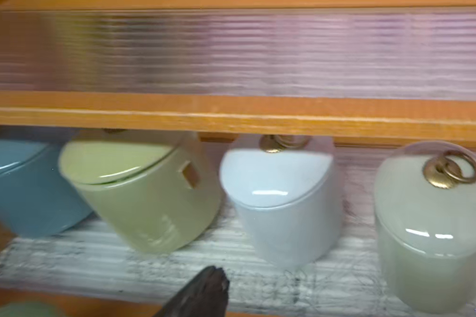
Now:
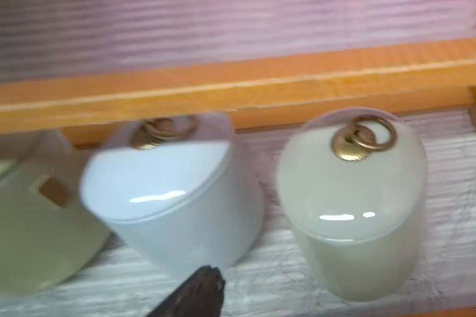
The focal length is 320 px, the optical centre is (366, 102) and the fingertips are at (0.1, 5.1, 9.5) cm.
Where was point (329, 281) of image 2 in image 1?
[401, 289]
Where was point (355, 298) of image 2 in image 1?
[422, 309]
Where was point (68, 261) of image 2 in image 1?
[186, 232]
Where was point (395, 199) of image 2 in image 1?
[473, 227]
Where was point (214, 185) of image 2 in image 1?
[318, 191]
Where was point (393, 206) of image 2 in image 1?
[471, 233]
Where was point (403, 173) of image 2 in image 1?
out of view
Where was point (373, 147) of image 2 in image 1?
[460, 179]
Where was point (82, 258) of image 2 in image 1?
[195, 232]
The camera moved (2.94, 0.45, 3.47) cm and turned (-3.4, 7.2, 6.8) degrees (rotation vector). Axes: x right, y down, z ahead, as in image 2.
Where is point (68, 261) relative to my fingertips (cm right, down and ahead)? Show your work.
Match in image 1: (186, 232)
Lens distortion: small
With the camera's turn undone = (186, 232) rotated by (3.4, -7.2, -6.8) degrees = (151, 243)
Shift in x = 151 − 68 = 83 px
Pixels from centre = 151 − 366 = -215 px
Depth = (focal length × move right − pixels from centre × move ahead) / shift = (320 × 2.94 − (-215) × 3.47) / 83 = (940.8 − (-746.05)) / 83 = 1686.85 / 83 = 20.3 cm
Right of the camera ≈ -18.9 cm
Down from the camera ≈ 9.5 cm
From the fingertips = (right, down, depth) − fingertips = (-18.9, 9.5, 20.3) − (0.1, 5.1, 9.5) = (-19.0, 4.4, 10.8) cm
Between the fingers? no
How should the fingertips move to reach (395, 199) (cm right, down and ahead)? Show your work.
Match in image 1: (473, 227)
Lens distortion: small
With the camera's turn undone = (473, 227) rotated by (3.4, -7.2, -6.8) degrees = (440, 191)
Shift in x = 440 − 395 = 45 px
Pixels from centre = 440 − 366 = 74 px
Depth = (focal length × move right − pixels from centre × move ahead) / shift = (320 × 2.94 − 74 × 3.47) / 45 = (940.8 − 256.78) / 45 = 684.02 / 45 = 15.2 cm
Right of the camera ≈ 1.3 cm
Down from the camera ≈ 4.3 cm
From the fingertips = (right, down, depth) − fingertips = (1.3, 4.3, 15.2) − (0.1, 5.1, 9.5) = (1.2, -0.8, 5.7) cm
Between the fingers? no
